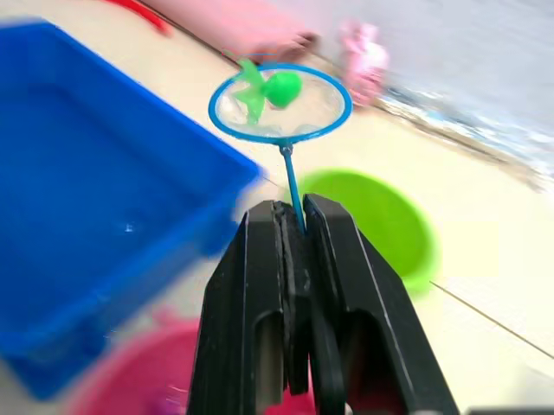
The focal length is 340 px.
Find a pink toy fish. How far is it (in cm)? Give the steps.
Pixel: (366, 58)
Opposite edges: (344, 65), (388, 62)
Apparent size = √((388 - 344)² + (65 - 62)²) = 44 px
Physical size ≈ 7.5 cm
Depth = focal length · physical size / apparent size = 340 · 7.5 / 44 = 58.0 cm
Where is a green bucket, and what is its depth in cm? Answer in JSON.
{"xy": [396, 228], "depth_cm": 31.0}
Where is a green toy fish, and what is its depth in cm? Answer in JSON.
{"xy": [281, 88], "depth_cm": 17.8}
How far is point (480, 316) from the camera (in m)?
0.35
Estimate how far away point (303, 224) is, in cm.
8.1
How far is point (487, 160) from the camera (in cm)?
58.5
